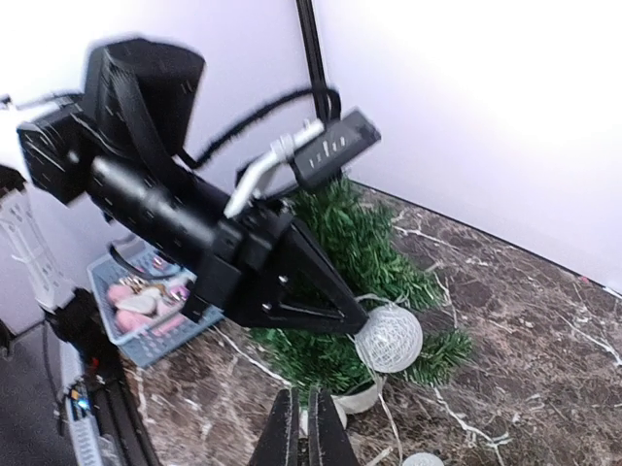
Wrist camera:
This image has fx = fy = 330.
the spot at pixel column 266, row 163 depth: 0.177 m.
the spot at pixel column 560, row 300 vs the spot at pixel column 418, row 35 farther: The spot at pixel column 418, row 35.
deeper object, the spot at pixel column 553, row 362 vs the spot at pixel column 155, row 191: The spot at pixel column 553, row 362.
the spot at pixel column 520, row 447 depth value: 0.280 m.
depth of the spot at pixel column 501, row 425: 0.312 m.
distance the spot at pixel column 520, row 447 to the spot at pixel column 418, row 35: 0.717 m.
